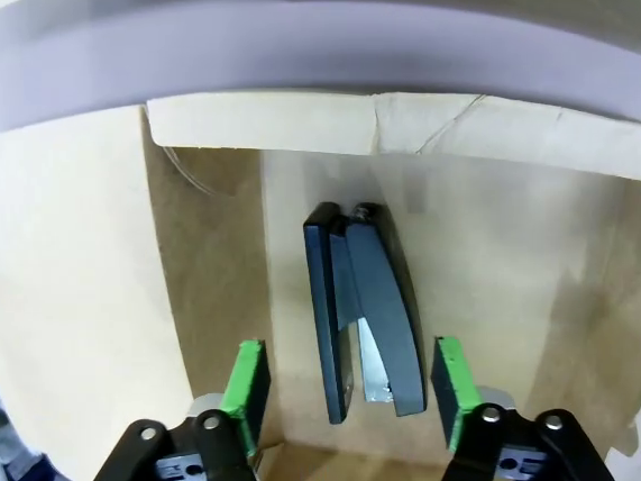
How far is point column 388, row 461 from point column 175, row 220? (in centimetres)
roughly 22.1 centimetres
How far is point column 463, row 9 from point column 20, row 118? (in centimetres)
roughly 30.4 centimetres
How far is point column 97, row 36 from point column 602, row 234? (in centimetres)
roughly 30.6 centimetres
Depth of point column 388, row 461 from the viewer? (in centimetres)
The depth is 25.5 centimetres.
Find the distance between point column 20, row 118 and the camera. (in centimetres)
Roughly 24.3 centimetres.
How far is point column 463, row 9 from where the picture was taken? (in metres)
Roughly 0.152 metres.
